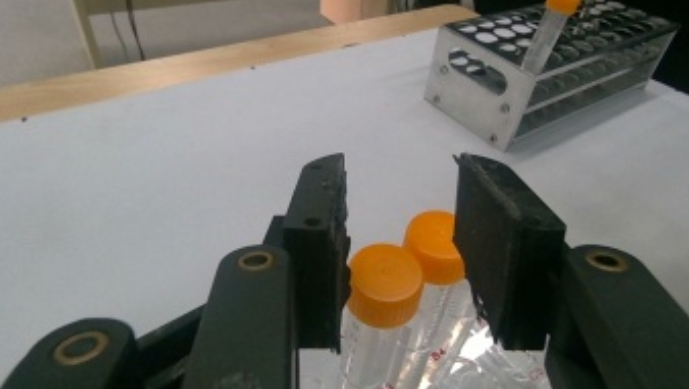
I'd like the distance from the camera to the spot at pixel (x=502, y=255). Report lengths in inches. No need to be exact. 3 inches
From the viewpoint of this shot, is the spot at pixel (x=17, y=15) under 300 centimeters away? yep
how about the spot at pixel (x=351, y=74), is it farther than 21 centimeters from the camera yep
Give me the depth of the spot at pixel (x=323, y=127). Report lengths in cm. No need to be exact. 38 centimeters
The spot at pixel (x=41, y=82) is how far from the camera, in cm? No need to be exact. 44 centimeters
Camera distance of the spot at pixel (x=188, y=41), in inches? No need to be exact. 79 inches
